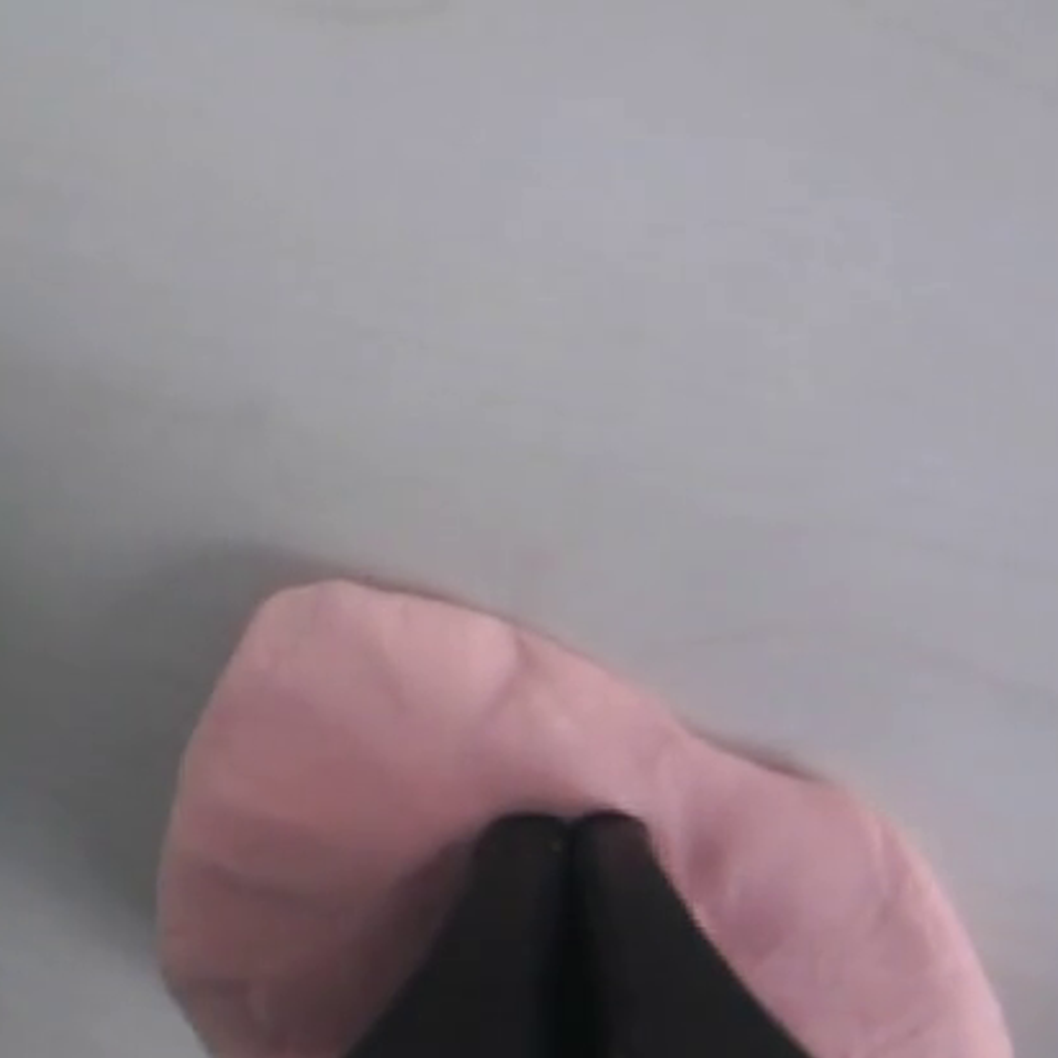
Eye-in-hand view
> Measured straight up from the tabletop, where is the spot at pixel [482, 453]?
0.000m
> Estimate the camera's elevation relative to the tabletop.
0.100m
